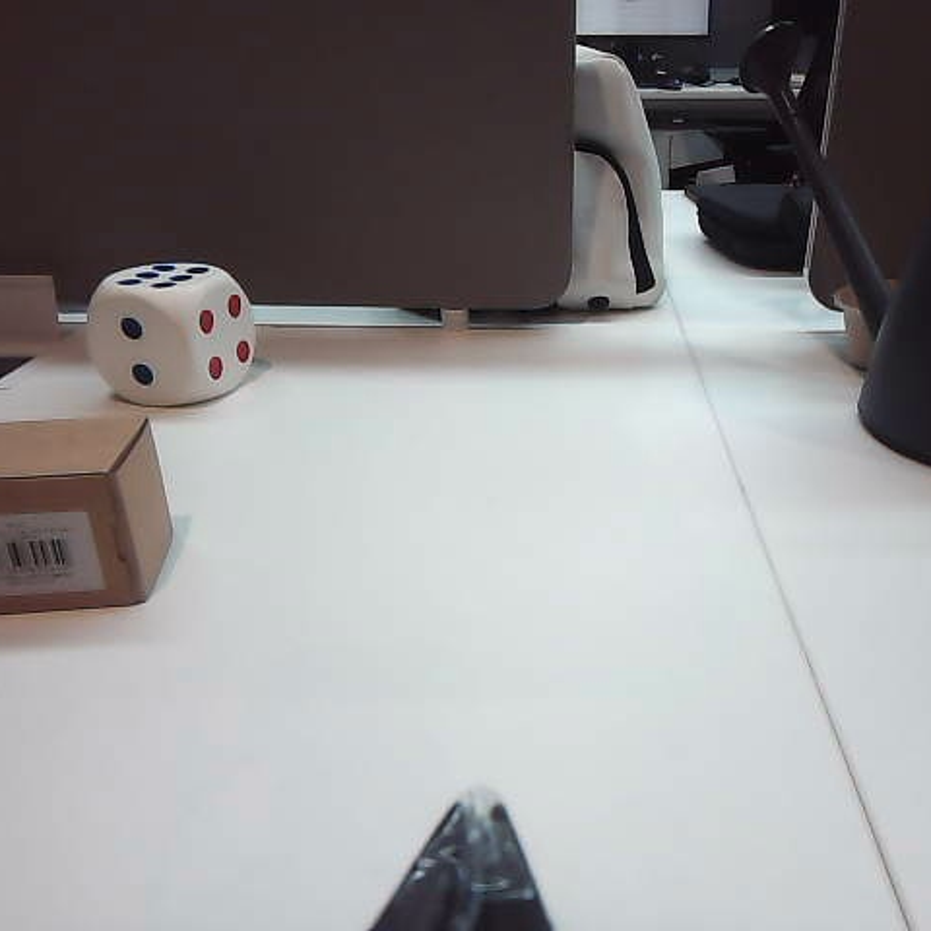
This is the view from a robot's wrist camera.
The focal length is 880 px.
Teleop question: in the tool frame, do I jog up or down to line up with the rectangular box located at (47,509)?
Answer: down
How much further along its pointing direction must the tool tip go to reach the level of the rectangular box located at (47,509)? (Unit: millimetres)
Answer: 242 mm
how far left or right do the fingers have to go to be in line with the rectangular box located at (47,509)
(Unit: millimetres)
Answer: 213 mm left
